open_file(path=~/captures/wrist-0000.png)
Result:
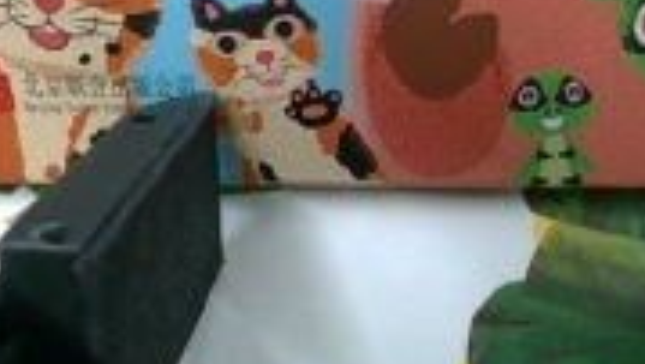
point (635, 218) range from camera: 103 mm
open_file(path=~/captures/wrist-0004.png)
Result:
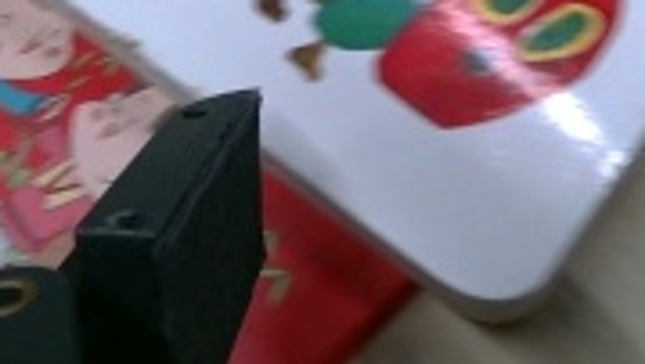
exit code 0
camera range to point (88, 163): 130 mm
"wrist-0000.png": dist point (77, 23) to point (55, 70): 7 mm
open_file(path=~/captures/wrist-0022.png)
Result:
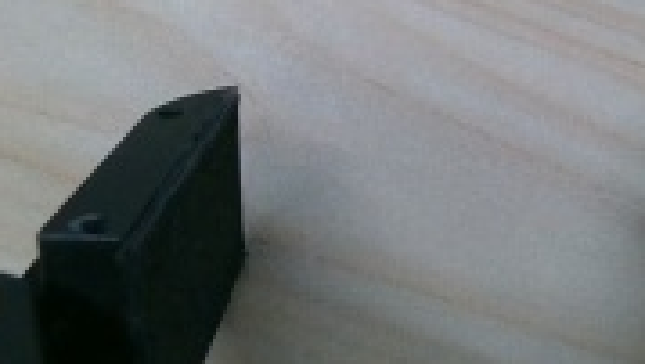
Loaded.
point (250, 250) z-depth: 109 mm
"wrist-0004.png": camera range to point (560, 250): 102 mm
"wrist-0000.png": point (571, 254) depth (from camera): 102 mm
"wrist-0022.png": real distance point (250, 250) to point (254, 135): 18 mm
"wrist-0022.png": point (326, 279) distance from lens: 106 mm
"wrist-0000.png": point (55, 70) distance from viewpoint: 91 mm
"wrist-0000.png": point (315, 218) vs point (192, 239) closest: Point (192, 239)
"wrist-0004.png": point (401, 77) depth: 115 mm
